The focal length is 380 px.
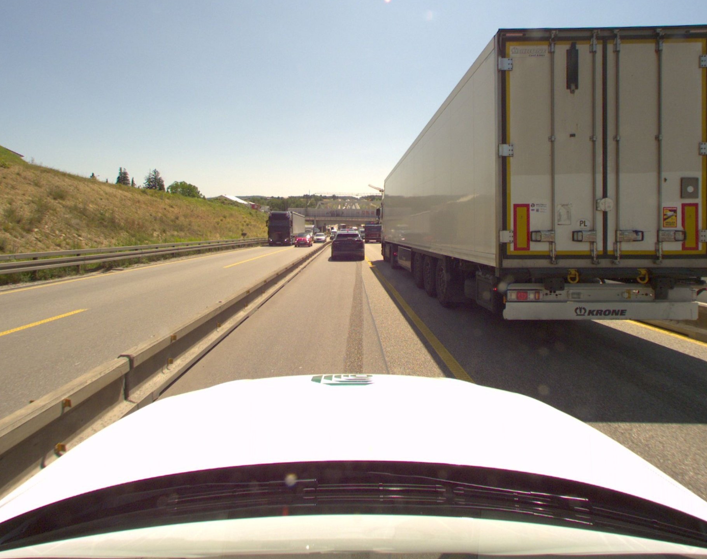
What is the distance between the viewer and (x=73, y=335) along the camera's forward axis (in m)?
5.71

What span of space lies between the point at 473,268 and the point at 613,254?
2.23 m

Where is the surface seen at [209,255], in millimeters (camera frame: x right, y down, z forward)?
(-9509, -1589, 24689)

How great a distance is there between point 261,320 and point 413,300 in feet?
11.5

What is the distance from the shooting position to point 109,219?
25.0m

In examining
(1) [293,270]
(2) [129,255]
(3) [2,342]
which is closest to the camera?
(3) [2,342]

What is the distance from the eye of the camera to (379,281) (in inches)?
463

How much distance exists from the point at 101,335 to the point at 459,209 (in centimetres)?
583

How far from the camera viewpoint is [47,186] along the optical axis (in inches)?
929

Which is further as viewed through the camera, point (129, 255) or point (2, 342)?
point (129, 255)

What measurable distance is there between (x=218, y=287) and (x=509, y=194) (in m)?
8.37

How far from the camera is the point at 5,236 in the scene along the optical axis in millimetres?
15222

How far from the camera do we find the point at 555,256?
13.9 feet

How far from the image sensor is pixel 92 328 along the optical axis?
6.06 metres

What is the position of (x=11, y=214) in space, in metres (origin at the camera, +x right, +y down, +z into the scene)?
(-16.64, -3.08, 17.46)

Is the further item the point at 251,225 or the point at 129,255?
the point at 251,225

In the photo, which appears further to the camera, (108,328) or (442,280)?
(442,280)

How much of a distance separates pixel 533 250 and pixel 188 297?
7.67m

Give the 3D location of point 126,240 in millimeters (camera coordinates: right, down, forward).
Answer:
(-13950, -2330, 22573)

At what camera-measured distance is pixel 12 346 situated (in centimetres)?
331

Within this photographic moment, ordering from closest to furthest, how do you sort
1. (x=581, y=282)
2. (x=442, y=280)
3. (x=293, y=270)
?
(x=581, y=282), (x=442, y=280), (x=293, y=270)

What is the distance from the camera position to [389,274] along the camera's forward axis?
1393cm

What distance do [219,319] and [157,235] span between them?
88.6 ft
